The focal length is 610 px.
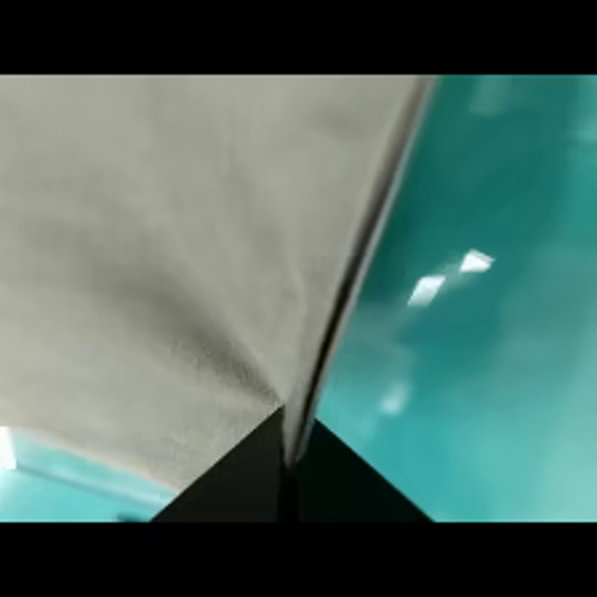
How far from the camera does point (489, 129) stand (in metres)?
0.162

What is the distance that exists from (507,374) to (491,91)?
8.8cm

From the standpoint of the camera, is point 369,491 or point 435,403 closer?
point 369,491

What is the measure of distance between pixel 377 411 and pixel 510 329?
0.056 meters

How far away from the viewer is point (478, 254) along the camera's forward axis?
7.09 inches

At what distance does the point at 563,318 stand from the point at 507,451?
5.6cm

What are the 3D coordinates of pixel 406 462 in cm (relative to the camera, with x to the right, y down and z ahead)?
(5.5, 4.9, 23.0)

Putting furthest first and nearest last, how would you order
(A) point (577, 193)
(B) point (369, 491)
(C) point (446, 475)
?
1. (C) point (446, 475)
2. (A) point (577, 193)
3. (B) point (369, 491)

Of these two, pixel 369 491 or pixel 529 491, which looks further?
pixel 529 491

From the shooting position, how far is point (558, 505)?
221 millimetres

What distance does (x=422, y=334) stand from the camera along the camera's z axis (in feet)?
0.654

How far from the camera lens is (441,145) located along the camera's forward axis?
0.549 feet

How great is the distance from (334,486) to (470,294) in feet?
0.316

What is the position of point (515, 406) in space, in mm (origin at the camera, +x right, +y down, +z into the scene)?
(85, 25, 204)

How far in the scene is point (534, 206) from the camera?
168mm

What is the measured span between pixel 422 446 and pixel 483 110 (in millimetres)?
119

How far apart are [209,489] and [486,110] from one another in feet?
0.391

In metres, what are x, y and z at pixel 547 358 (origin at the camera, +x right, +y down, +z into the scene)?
(0.090, 0.008, 0.191)

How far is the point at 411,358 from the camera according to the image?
0.205m

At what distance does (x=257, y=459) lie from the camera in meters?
0.130

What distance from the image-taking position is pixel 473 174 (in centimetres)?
16.9

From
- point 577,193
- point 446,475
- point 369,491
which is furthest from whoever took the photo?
point 446,475
